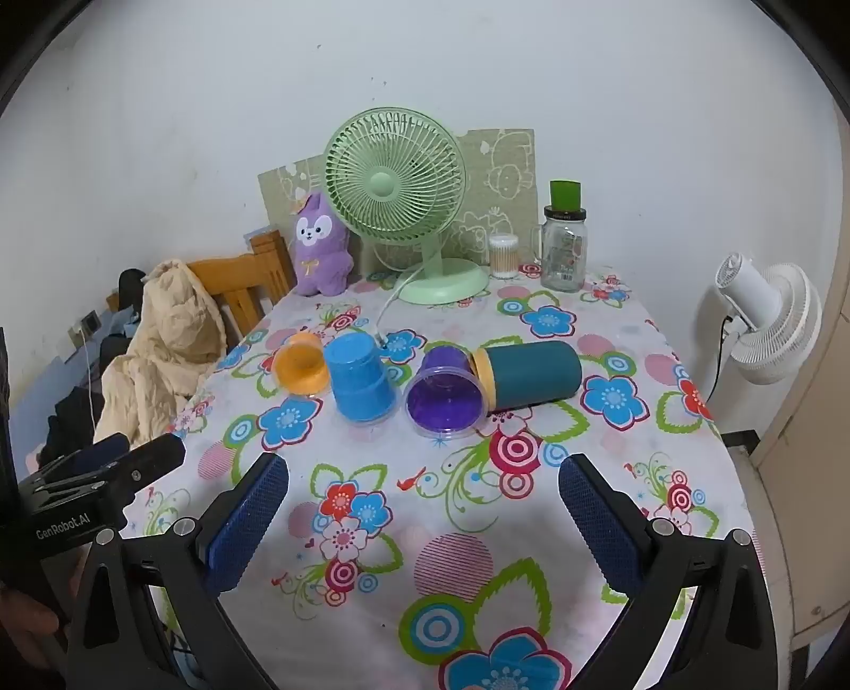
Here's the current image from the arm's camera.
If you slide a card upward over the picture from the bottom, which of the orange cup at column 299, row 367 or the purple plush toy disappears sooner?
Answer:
the orange cup
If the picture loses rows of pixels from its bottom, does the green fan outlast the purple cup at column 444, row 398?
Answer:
yes
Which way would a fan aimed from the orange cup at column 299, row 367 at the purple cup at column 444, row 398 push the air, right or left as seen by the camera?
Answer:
right
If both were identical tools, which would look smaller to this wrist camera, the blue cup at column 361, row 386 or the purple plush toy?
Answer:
the purple plush toy
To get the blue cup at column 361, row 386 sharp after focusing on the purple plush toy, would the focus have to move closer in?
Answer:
yes
